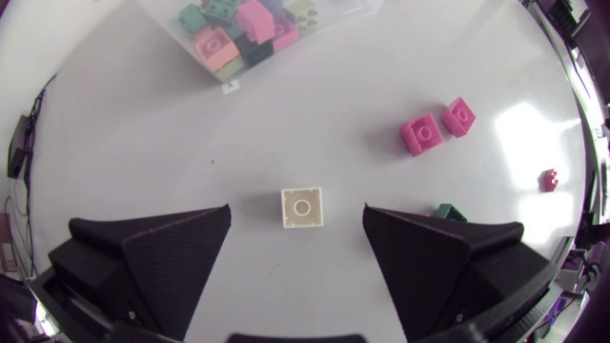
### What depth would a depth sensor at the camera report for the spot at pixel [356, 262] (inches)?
7.0 inches

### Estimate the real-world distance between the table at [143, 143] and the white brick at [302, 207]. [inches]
7.7 inches

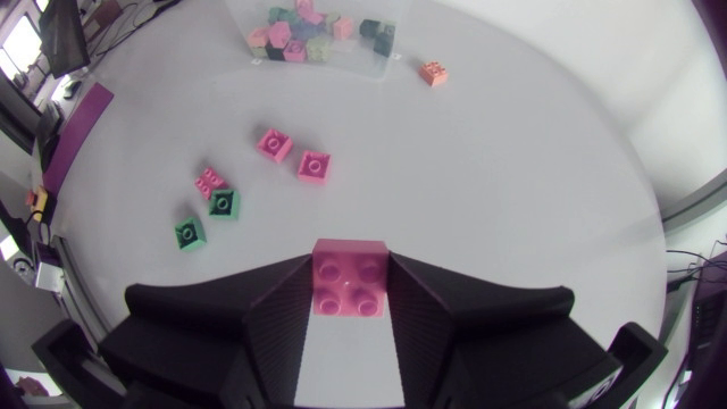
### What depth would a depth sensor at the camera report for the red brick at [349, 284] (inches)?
4.1 inches

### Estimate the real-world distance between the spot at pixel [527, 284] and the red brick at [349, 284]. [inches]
10.6 inches

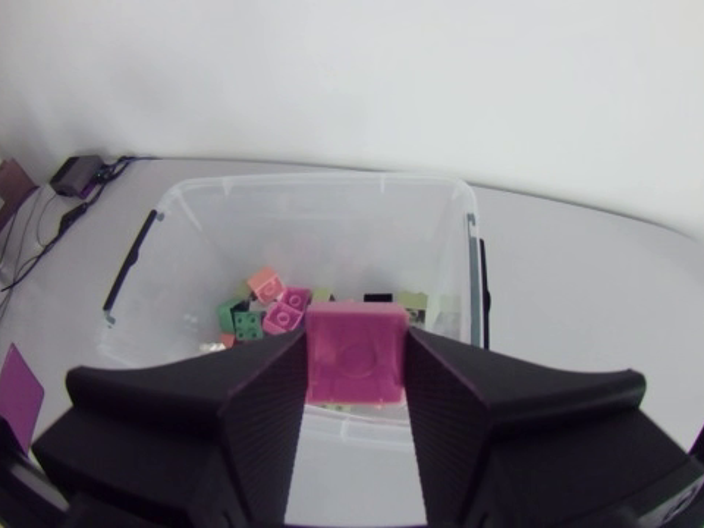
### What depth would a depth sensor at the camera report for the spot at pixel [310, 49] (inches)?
14.6 inches

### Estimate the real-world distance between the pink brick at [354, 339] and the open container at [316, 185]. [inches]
7.1 inches

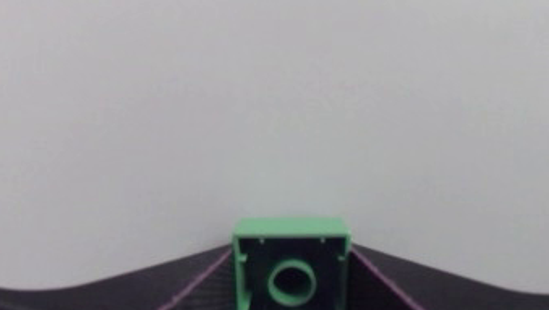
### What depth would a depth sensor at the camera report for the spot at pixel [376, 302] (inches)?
2.8 inches

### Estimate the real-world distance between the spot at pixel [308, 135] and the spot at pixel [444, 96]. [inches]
1.9 inches

